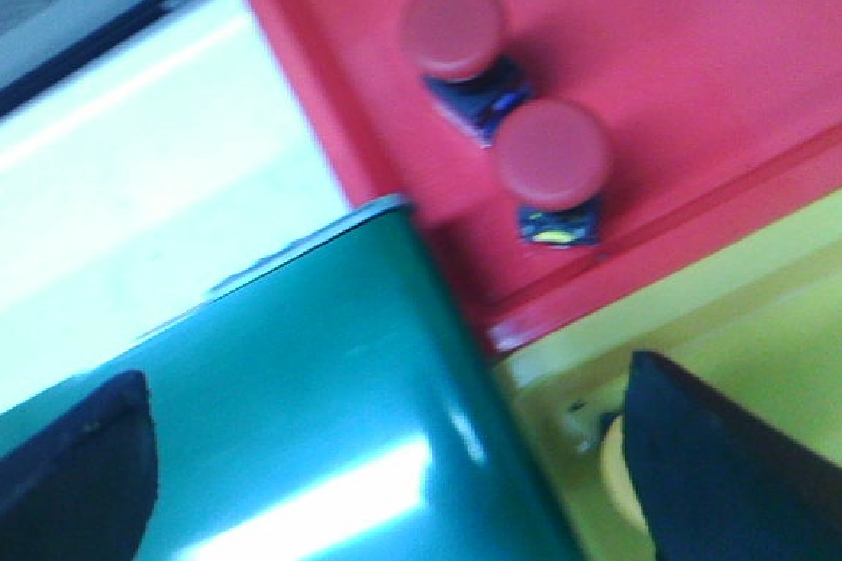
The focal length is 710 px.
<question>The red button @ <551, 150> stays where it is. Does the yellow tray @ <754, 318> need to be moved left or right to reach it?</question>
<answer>Left.</answer>
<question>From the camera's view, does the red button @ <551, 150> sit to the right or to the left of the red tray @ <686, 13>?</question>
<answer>Left.</answer>
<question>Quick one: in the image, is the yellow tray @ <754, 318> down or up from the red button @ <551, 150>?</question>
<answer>Down.</answer>
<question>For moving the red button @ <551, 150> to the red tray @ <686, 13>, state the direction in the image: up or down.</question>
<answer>Up.</answer>
